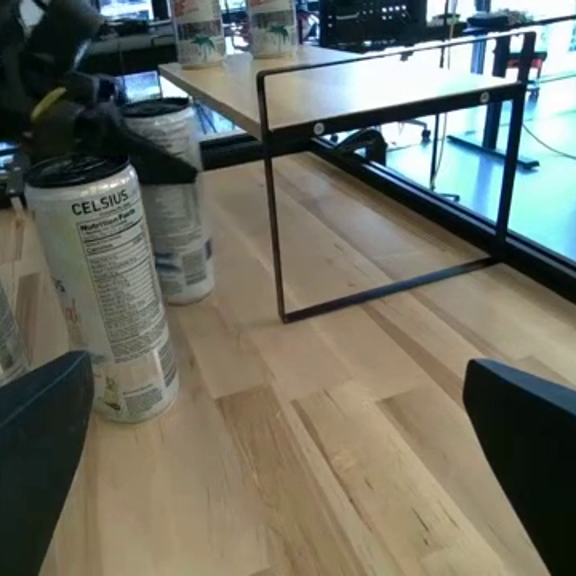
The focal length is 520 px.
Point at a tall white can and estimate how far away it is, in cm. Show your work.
Location: (208, 47)
Opposite edges: (176, 35), (220, 29)
Apparent size = √((220 - 176)² + (35 - 29)²) = 44 px
True size ≈ 5.1 cm
Depth = focal length × true size / apparent size = 520 × 5.1 / 44 = 60.3 cm
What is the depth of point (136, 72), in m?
1.05
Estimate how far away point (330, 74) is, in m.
0.46
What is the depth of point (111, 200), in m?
0.25
